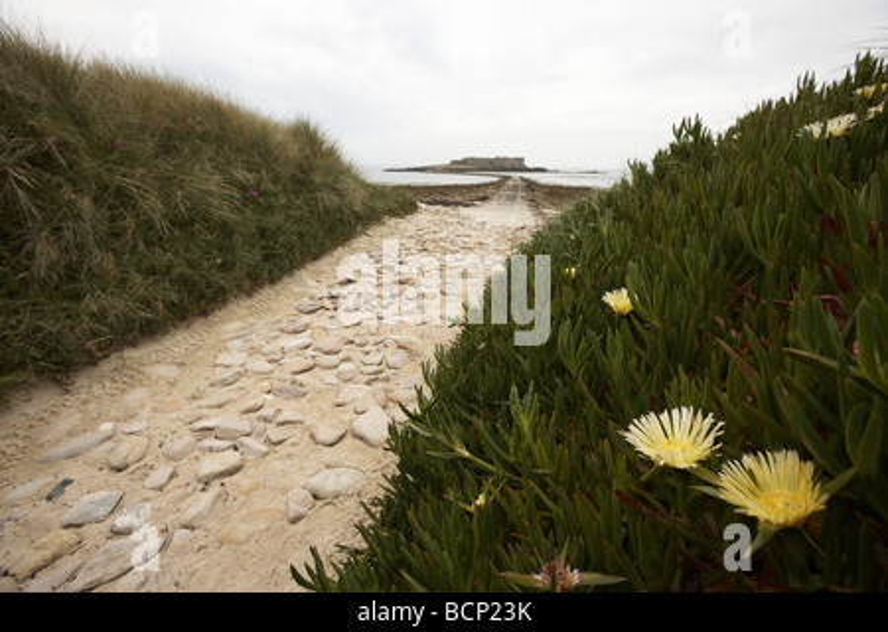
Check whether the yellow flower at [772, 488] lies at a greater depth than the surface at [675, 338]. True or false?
false
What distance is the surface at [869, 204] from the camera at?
52.3 cm
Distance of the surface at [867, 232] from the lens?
49.9 cm
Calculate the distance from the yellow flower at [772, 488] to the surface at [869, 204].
34.8 cm
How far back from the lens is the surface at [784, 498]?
38.1 cm
